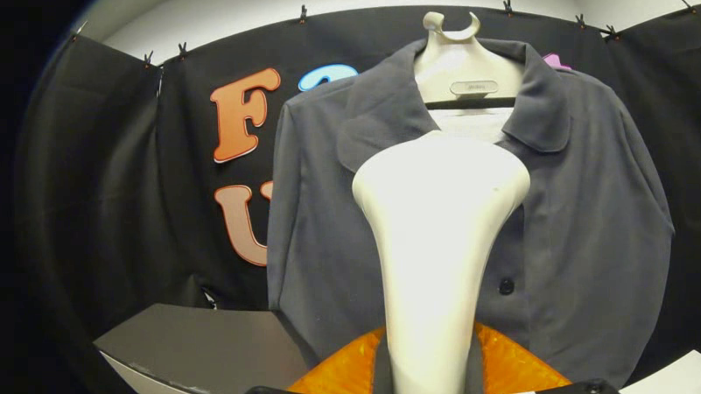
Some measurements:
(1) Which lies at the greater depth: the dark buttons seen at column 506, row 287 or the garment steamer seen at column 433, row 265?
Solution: The dark buttons.
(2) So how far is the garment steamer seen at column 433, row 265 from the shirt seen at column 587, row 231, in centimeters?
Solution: 21.7 centimeters.
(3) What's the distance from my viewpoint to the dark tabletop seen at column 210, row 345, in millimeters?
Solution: 437 millimeters.
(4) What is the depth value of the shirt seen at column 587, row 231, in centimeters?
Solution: 21.0 centimeters.
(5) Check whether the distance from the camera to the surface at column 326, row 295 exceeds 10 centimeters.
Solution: Yes.
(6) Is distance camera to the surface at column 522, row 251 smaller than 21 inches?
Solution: Yes.
